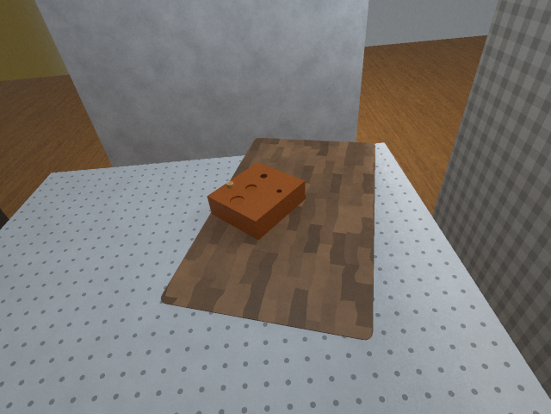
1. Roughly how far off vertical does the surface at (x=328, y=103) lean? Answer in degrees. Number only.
0
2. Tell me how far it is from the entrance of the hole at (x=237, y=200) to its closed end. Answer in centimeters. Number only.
0.4
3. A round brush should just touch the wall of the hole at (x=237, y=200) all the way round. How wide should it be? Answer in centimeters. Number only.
2.7
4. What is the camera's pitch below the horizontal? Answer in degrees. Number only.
39
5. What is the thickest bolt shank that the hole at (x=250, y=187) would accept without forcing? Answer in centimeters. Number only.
2.3
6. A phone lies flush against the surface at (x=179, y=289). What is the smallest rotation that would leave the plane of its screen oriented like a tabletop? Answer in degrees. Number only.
0
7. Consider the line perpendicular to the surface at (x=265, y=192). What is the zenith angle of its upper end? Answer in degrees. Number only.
0
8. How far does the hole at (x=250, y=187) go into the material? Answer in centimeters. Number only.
0.5
